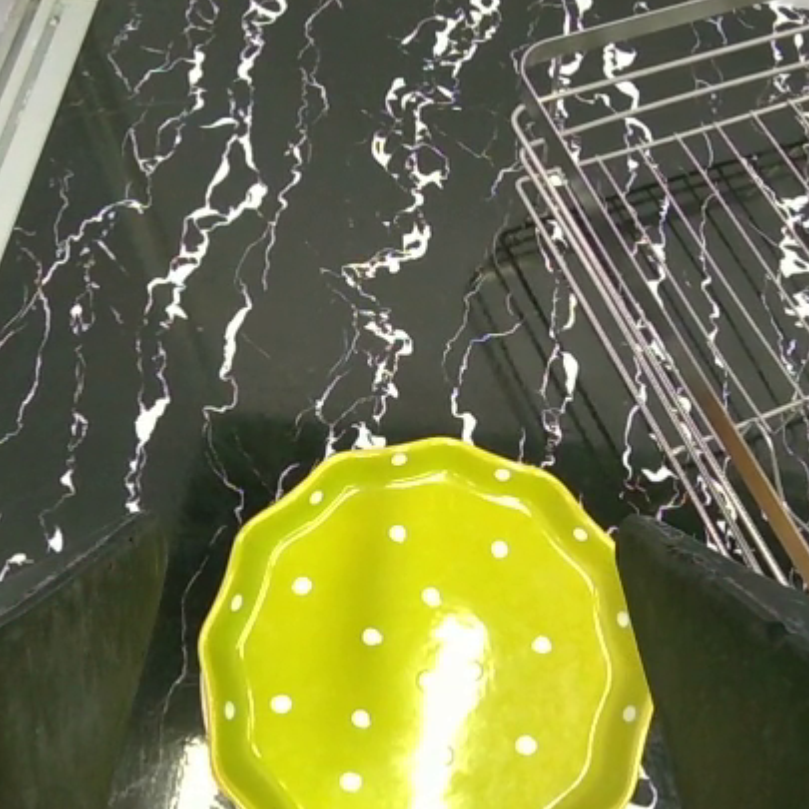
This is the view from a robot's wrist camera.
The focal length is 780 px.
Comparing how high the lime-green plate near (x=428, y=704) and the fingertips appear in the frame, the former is lower.
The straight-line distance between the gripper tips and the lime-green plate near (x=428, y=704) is 211 mm.
